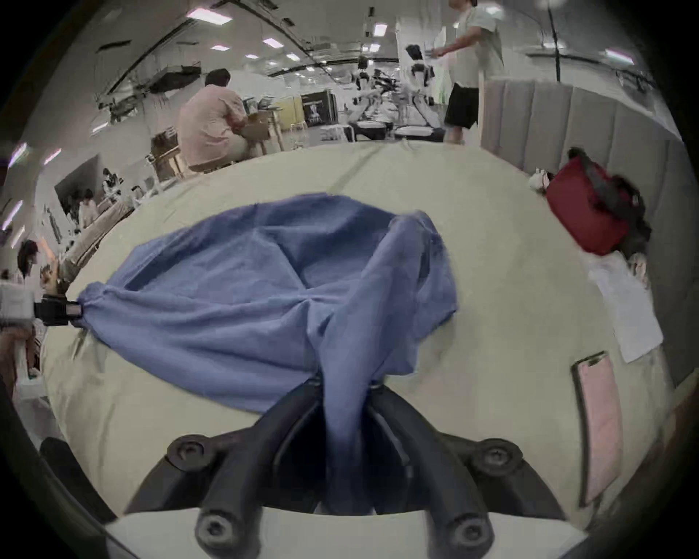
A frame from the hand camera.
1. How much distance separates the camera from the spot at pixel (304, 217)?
about 0.244 meters
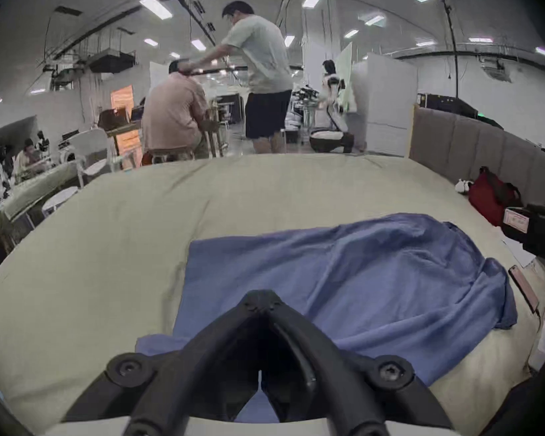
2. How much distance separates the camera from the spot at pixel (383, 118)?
about 2.495 meters
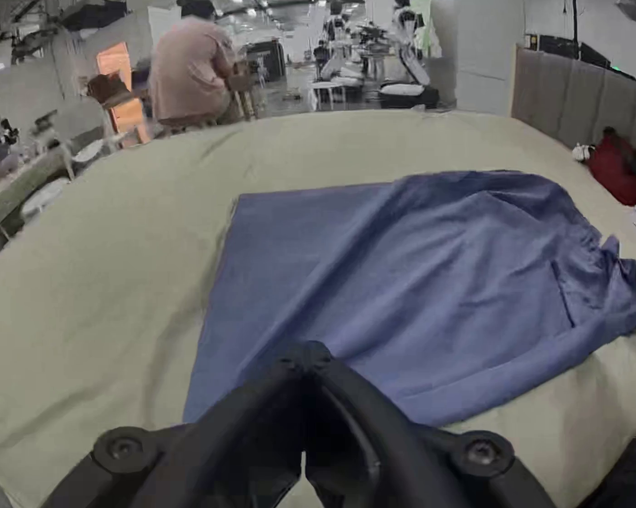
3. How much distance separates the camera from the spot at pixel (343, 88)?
about 3.048 meters
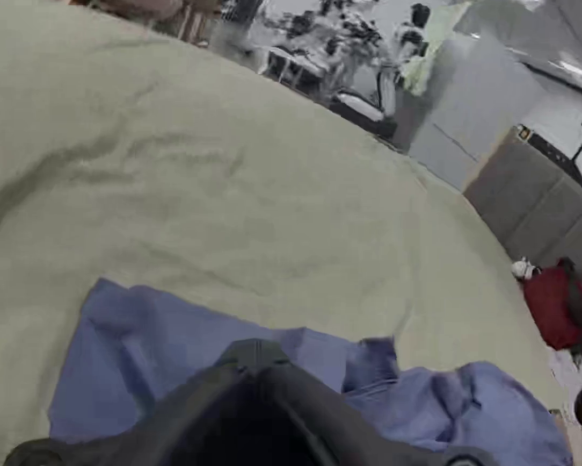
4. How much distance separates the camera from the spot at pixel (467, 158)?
about 3.016 meters
